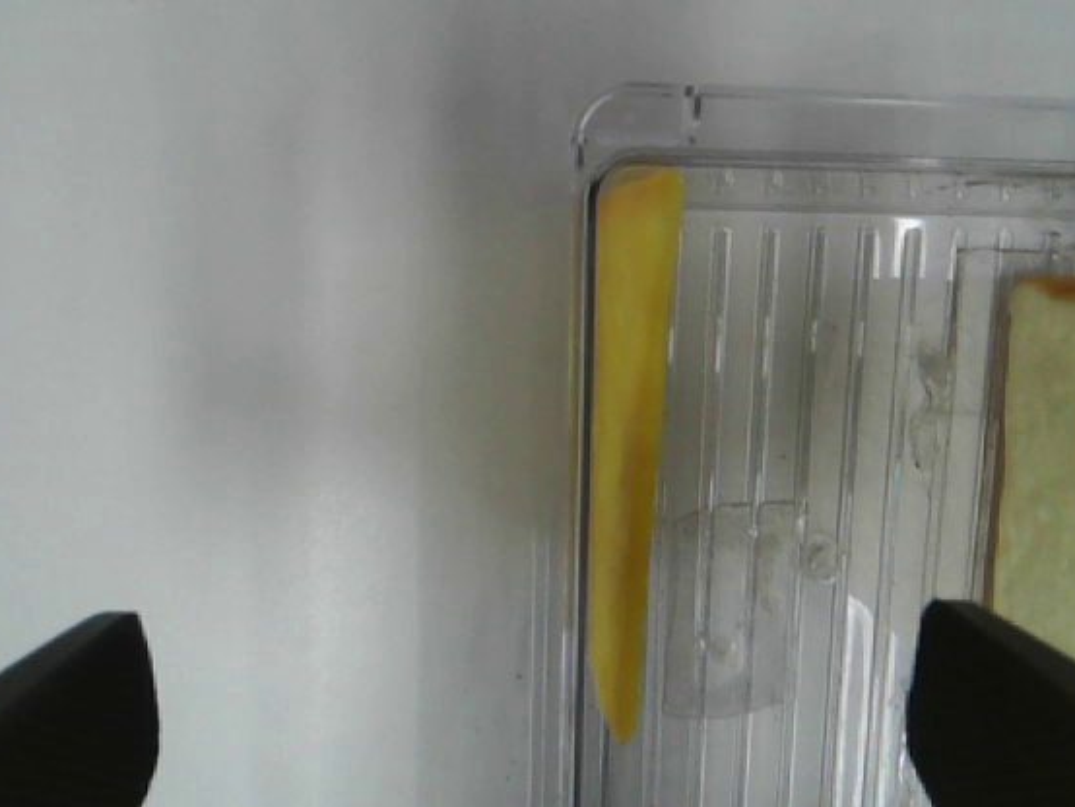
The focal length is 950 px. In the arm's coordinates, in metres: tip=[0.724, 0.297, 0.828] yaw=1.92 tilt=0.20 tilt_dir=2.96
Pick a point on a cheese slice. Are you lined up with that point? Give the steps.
Cheese slice: at (643, 204)
Going straight down, the gripper lands at: (481, 482)
Gap right in the picture ~ 0.020 m
Gap up in the picture ~ 0.060 m
Picture right, in the arm's axes = (cos(yaw), sin(yaw)) = (cos(1.92), sin(1.92)) = (-0.342, 0.940)
Picture up, in the arm's axes = (-sin(yaw), cos(yaw)) = (-0.940, -0.342)
Move = gap right * picture right + gap up * picture up = 0.020 * (-0.342, 0.940) + 0.060 * (-0.940, -0.342) = (-0.063, -0.002) m
Goal = tip + move = (0.724, 0.297) + (-0.063, -0.002) = (0.661, 0.295) m
Length of the move = sqrt((-0.063)**2 + (-0.002)**2) = 0.063 m
Lined up (within 0.02 m)? 0.063 >= 0.02, so no
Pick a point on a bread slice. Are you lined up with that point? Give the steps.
Bread slice: at (1074, 581)
Going straight down, the gripper lands at: (481, 482)
Gap right in the picture ~ 0.121 m
Gap up in the picture ~ -0.013 m
Picture right, in the arm's axes = (cos(yaw), sin(yaw)) = (cos(1.92), sin(1.92)) = (-0.342, 0.940)
Picture up, in the arm's axes = (-sin(yaw), cos(yaw)) = (-0.940, -0.342)
Move = gap right * picture right + gap up * picture up = 0.121 * (-0.342, 0.940) + (-0.013) * (-0.940, -0.342) = (-0.029, 0.118) m
Goal = tip + move = (0.724, 0.297) + (-0.029, 0.118) = (0.695, 0.415) m
Length of the move = sqrt((-0.029)**2 + 0.118**2) = 0.122 m
Lined up (within 0.02 m)? 0.122 >= 0.02, so no
